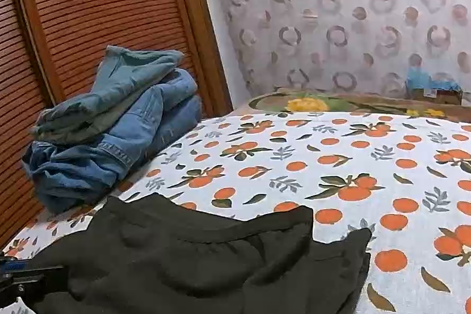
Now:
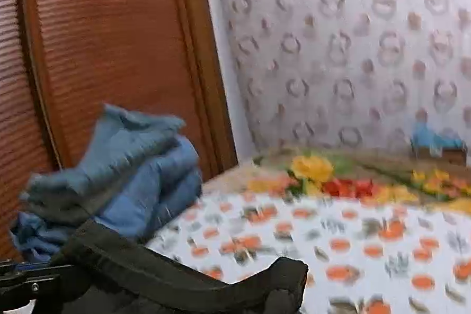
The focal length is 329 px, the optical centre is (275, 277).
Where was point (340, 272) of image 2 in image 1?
[330, 159]
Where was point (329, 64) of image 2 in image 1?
[321, 12]
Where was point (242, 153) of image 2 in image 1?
[238, 101]
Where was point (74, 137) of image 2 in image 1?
[73, 90]
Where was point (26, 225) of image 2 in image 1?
[37, 152]
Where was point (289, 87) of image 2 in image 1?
[281, 36]
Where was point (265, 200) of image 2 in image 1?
[261, 117]
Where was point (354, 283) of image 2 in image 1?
[342, 166]
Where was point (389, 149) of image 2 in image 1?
[383, 92]
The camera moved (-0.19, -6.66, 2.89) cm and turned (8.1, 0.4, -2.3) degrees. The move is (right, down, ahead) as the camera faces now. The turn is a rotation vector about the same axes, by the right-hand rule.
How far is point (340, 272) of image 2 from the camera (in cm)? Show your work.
In image 1: (330, 159)
Lens distortion: too large to triangulate
Depth by eye ≈ 29.5 cm
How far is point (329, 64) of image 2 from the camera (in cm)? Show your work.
In image 1: (321, 12)
Lens distortion: too large to triangulate
Depth by eye ≈ 168.6 cm
